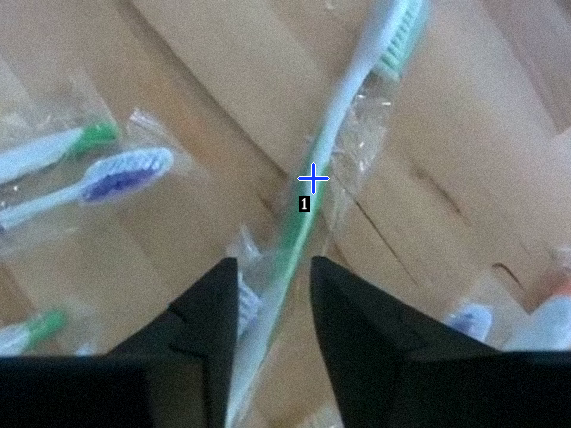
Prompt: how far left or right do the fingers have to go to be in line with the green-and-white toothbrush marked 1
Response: 0.011 metres right

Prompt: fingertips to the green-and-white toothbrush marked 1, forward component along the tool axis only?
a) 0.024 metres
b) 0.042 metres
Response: a

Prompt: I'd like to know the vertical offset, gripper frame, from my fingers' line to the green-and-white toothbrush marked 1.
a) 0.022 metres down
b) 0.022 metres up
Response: b

